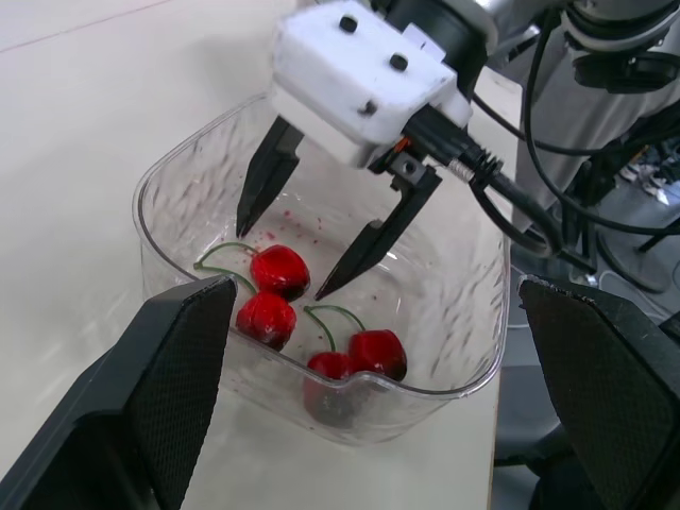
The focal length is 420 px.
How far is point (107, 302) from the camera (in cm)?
18.8
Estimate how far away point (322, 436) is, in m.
0.185
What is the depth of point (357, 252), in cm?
20.8
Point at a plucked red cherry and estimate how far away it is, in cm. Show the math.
Location: (266, 318)
Edges: (244, 305), (292, 330)
Span in the image = sqrt((292 - 244)^2 + (330 - 305)^2) = 54 px
Real span ≈ 2.6 cm
Depth = focal length * real span / span in the image = 420 * 2.6 / 54 = 20.2 cm
